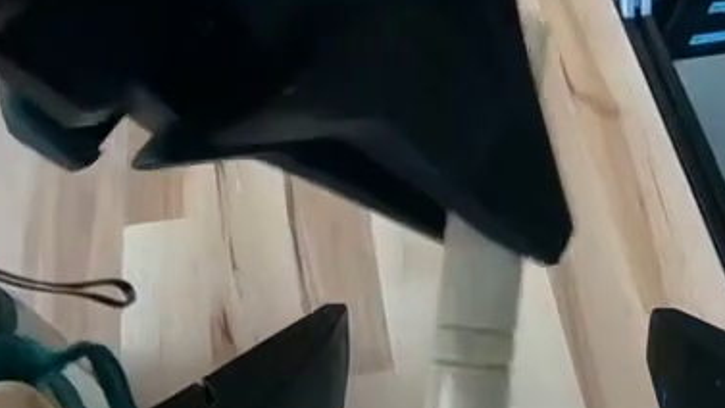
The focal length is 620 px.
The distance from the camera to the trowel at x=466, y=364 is 4.9 inches.
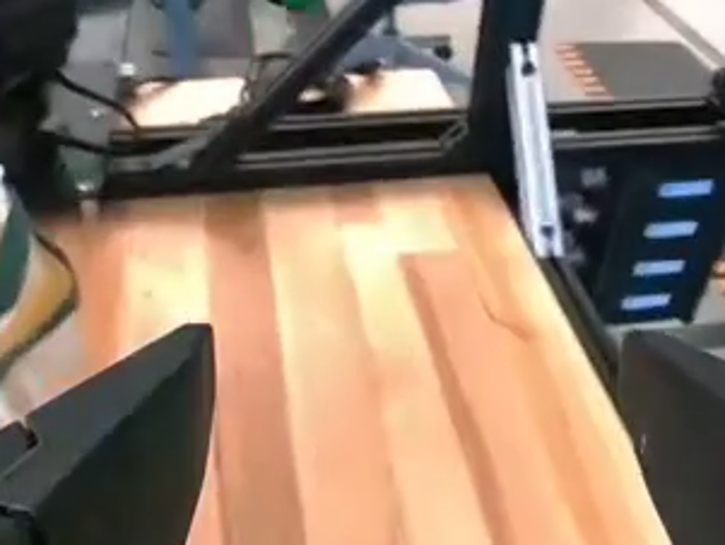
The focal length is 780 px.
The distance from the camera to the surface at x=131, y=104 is 26.9 inches.
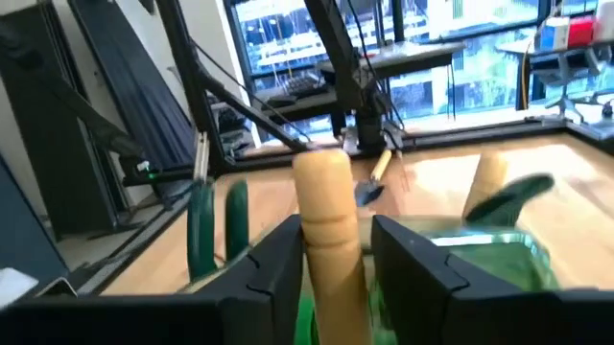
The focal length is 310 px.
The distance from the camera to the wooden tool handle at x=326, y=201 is 3.6 inches.
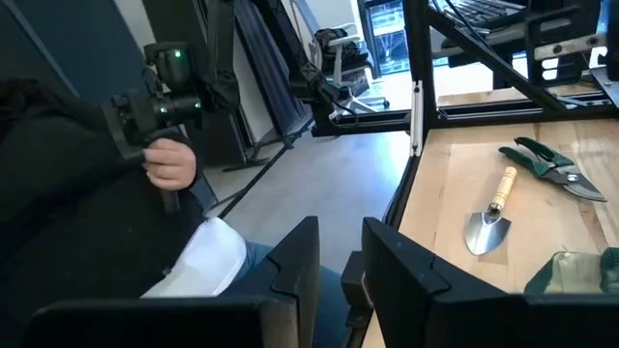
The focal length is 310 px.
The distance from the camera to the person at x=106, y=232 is 18.3 inches.
